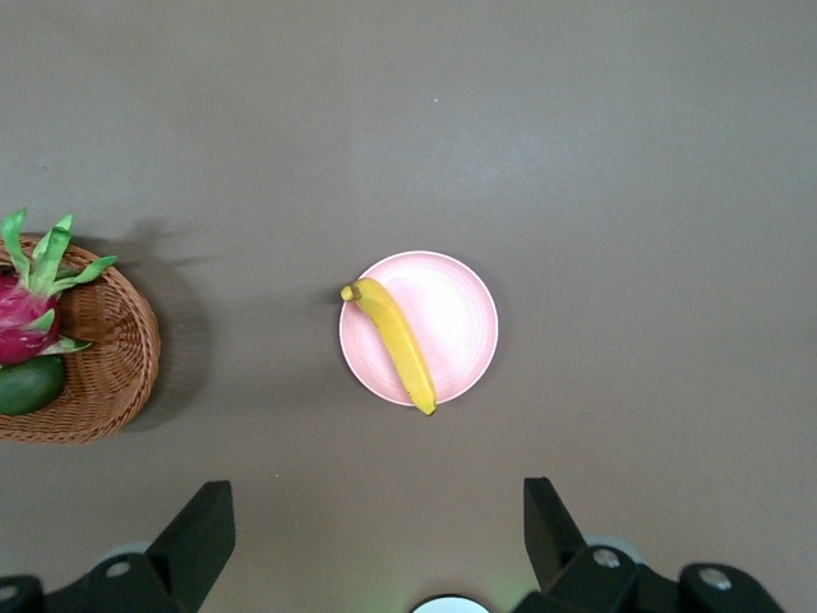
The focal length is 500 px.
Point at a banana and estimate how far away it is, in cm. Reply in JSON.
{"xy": [367, 293], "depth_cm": 58.8}
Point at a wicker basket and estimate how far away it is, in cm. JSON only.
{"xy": [109, 376], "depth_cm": 61.8}
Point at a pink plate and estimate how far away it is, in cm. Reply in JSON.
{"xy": [447, 303], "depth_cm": 62.5}
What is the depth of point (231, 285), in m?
0.626
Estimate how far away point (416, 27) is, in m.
0.579
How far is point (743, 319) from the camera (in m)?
0.640
